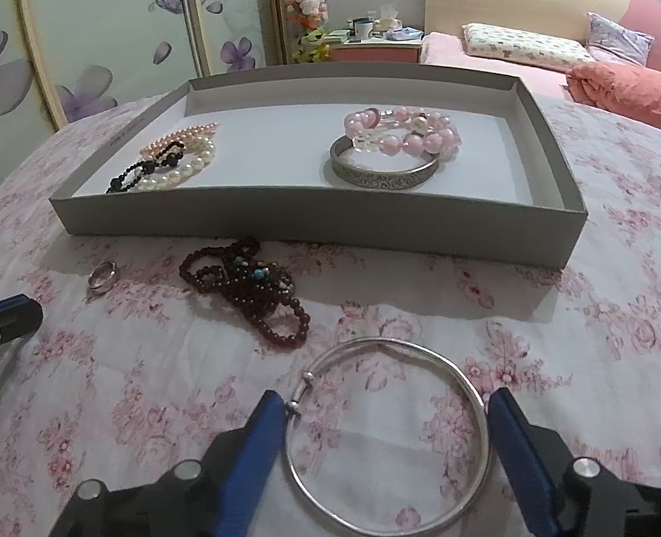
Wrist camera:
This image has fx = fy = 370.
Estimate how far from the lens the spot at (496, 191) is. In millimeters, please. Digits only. 194
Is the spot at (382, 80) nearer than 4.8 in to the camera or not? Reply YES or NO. NO.
